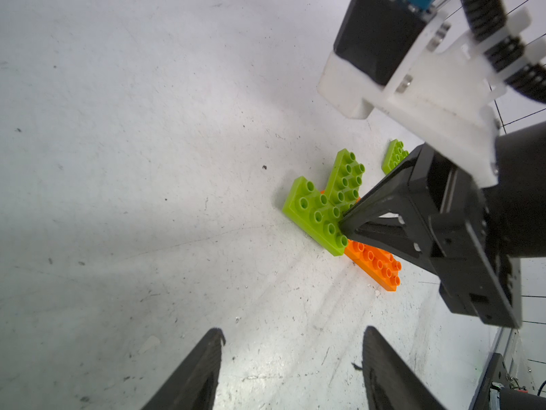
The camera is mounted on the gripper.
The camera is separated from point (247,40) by 20.3 centimetres.
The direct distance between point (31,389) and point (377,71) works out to 18.0 centimetres.
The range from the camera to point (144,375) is 11.1 centimetres.
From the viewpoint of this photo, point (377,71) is 9.6 centimetres away.
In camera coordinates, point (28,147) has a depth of 10.6 centimetres.
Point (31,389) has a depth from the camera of 9.1 centimetres.
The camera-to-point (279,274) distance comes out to 16.8 centimetres.
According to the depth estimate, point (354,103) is 11.0 centimetres from the camera.
